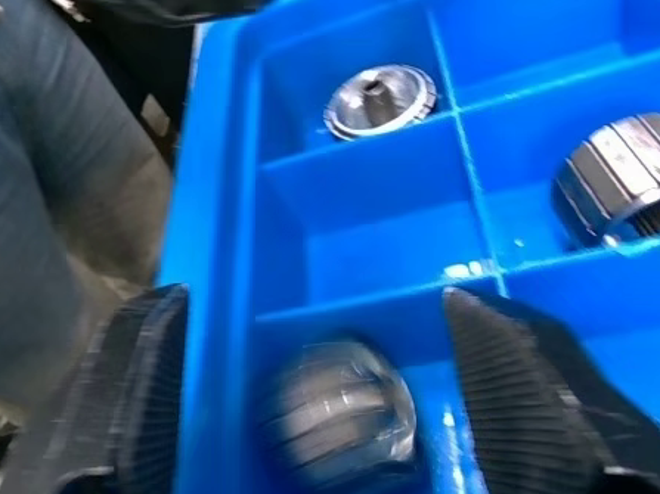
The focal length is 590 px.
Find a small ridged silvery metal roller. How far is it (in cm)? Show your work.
Pixel: (338, 413)
Opposite edges: (288, 367), (403, 482)
Span in the image = √((403 − 288)² + (482 − 367)²) = 163 px
Physical span ≈ 3.4 cm
Distance from the camera = focal length × physical span ÷ span in the image = 590 × 3.4 ÷ 163 = 12.3 cm
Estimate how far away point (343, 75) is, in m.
0.191
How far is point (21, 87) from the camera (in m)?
0.503
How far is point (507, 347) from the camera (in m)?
0.080
